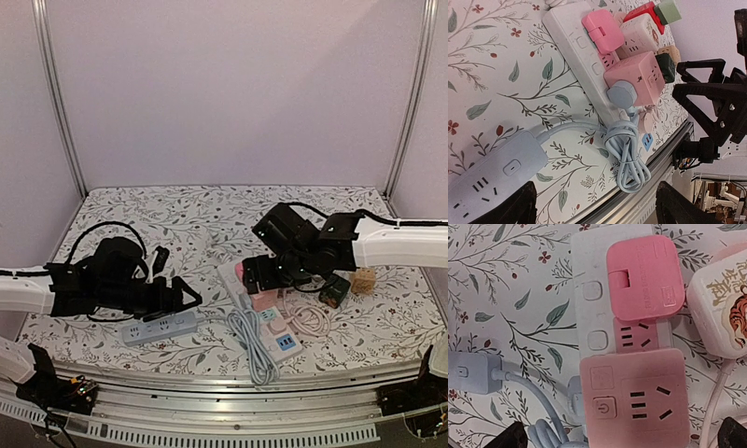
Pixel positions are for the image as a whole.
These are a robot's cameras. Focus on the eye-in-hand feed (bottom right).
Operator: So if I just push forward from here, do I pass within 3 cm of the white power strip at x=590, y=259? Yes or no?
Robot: No.
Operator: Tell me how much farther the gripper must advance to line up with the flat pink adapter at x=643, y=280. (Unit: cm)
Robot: 10.7 cm.
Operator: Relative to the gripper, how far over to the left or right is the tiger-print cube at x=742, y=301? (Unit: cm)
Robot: Right by 6.9 cm.
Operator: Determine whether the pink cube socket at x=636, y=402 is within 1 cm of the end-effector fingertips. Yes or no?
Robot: No.
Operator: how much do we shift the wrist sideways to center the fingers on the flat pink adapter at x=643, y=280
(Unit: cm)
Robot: Right by 1.7 cm.
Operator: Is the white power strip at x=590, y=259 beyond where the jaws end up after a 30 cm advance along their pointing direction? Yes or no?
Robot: No.
